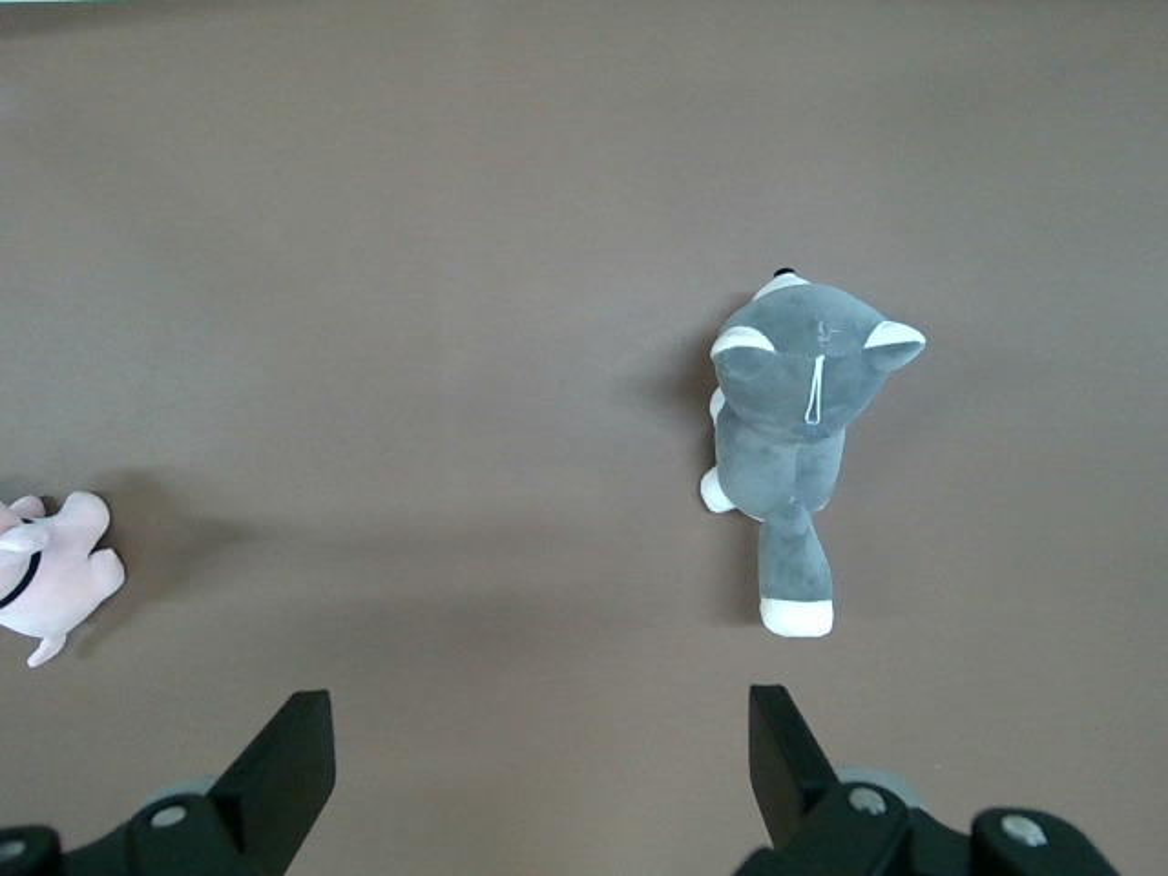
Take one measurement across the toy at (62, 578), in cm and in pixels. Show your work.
Real size ≈ 12.0 cm
Edge pixels: (62, 506), (62, 645)
Size in the image = 645 - 506 = 139 px
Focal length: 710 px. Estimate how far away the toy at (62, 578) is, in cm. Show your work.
Distance from the camera = focal length × real size / size in the image = 710 × 12.0 / 139 = 61.3 cm
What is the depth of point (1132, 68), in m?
0.604
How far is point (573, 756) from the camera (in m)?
0.631
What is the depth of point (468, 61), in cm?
61.0
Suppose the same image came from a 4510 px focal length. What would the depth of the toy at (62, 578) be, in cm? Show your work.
Distance from the camera = focal length × real size / size in the image = 4510 × 12.0 / 139 = 389.4 cm
